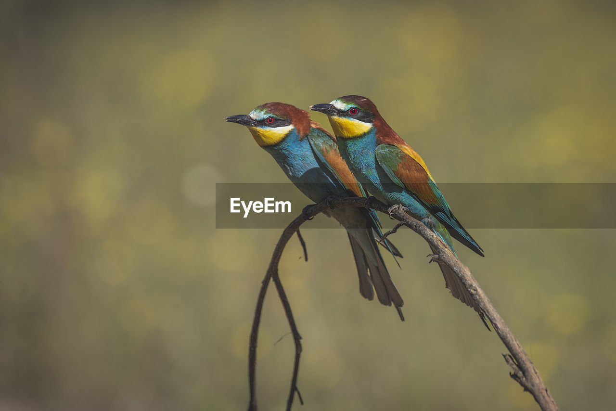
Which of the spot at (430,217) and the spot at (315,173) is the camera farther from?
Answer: spot at (315,173)
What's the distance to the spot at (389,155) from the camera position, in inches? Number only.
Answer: 26.0
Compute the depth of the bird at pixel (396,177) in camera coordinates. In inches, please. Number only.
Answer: 26.0
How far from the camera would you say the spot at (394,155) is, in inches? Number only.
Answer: 26.0
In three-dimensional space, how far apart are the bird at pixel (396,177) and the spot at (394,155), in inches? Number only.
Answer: 0.8
